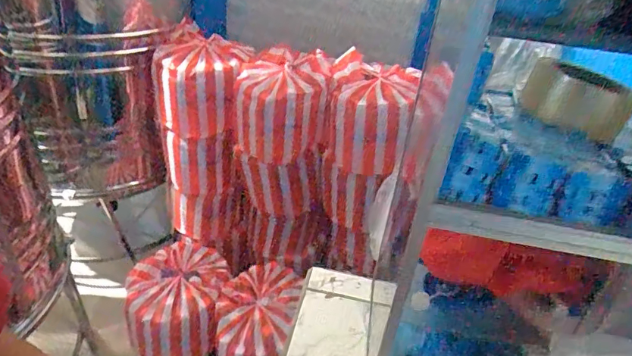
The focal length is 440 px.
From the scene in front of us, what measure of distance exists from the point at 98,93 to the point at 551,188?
4.536ft

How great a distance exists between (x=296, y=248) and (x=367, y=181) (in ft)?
1.126

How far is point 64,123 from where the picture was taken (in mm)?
1431

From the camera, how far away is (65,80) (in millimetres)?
1357

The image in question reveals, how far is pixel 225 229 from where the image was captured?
4.847 ft

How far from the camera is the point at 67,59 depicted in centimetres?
125.6

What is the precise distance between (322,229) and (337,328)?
761 mm

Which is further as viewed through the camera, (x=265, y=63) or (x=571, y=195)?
(x=265, y=63)

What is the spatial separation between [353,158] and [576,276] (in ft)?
2.848

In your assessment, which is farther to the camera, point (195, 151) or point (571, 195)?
point (195, 151)

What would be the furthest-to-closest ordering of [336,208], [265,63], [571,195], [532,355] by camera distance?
[336,208] > [265,63] > [532,355] > [571,195]

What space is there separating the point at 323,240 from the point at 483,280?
0.959 m

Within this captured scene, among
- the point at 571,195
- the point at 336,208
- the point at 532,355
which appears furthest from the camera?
the point at 336,208

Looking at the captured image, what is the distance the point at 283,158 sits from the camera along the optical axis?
1327 millimetres

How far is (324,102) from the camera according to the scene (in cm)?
120.2

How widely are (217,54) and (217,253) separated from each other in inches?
25.30

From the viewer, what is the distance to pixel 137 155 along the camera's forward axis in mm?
1519

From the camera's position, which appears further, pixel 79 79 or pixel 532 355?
pixel 79 79

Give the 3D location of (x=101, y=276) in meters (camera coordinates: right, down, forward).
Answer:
(-0.802, 0.371, 1.656)

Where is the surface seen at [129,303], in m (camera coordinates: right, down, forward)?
(-0.534, 0.360, 1.267)

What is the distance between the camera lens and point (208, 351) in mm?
1243

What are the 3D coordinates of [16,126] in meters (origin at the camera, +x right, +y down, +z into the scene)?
(-0.709, -0.123, 1.045)

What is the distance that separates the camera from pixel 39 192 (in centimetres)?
110.4
